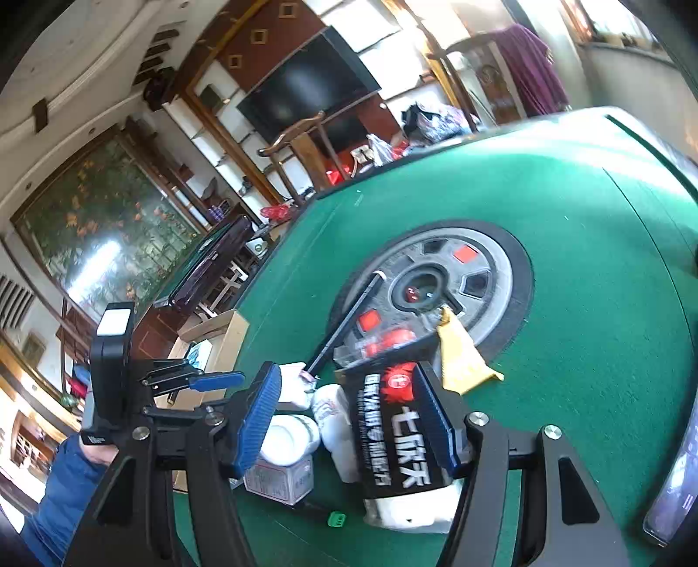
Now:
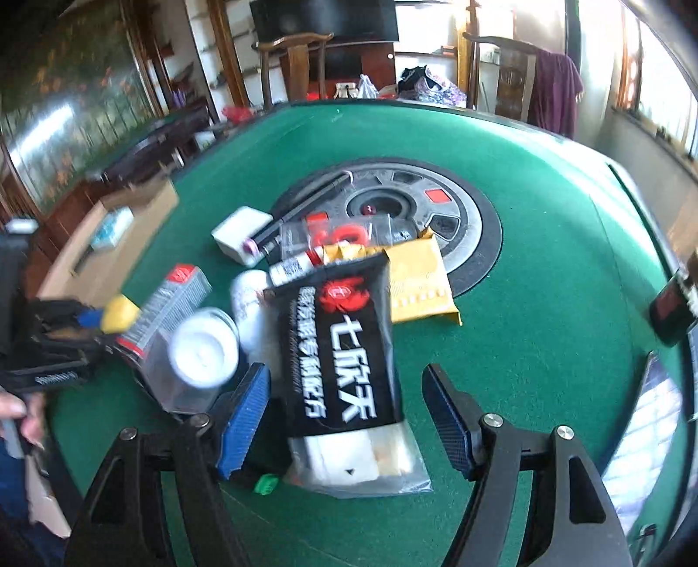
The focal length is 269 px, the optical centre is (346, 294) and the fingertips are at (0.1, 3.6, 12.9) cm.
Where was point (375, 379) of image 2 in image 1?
[428, 456]
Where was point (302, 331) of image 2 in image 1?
[369, 421]
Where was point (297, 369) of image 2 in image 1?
[367, 452]
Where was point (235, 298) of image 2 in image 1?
[315, 412]
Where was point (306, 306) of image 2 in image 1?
[371, 398]
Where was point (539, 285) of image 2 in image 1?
[576, 306]
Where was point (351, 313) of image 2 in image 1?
[408, 403]
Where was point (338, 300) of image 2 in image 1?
[397, 389]
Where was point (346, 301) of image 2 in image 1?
[404, 391]
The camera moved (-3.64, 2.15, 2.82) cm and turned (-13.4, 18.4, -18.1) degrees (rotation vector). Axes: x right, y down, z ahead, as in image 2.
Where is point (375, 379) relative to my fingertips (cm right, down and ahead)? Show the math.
In image 1: (428, 456)
Lens distortion: significant, but it mostly cancels in the depth
Corrected for the turn = (428, 456) rotated by (13.4, -18.4, 18.1) degrees = (298, 380)
Shift in x = 298 − 375 = -77 px
Pixels from centre = 298 − 346 = -48 px
Depth = (focal length × move right − pixels from centre × move ahead) / shift = (269 × (-3.64) − (-48) × 2.82) / (-77) = (-979.16 − (-135.36)) / (-77) = -843.8 / (-77) = 11.0 cm
Right of the camera = (x − centre x) × depth / focal length = (375 − 346) × 11.0 / 269 = 1.2 cm
Down from the camera = (y − centre y) × depth / focal length = (379 − 294) × 11.0 / 269 = 3.5 cm
From the fingertips = (right, down, depth) − fingertips = (1.2, 3.5, 11.0) − (0.1, 3.6, 12.9) = (1.1, -0.1, -1.9) cm
Is that point where the fingertips would close? yes
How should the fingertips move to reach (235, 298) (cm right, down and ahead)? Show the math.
In image 1: (315, 412)
Lens distortion: small
Corrected for the turn = (315, 412) rotated by (13.4, -18.4, 18.1) degrees = (199, 322)
Shift in x = 199 − 235 = -36 px
Pixels from centre = 199 − 346 = -147 px
Depth = (focal length × move right − pixels from centre × move ahead) / shift = (269 × (-3.64) − (-147) × 2.82) / (-36) = (-979.16 − (-414.54)) / (-36) = -564.62 / (-36) = 15.7 cm
Right of the camera ≈ -6.9 cm
Down from the camera ≈ 0.2 cm
From the fingertips = (right, down, depth) − fingertips = (-6.9, 0.2, 15.7) − (0.1, 3.6, 12.9) = (-7.0, -3.4, 2.8) cm
Is that point where the fingertips would close? no
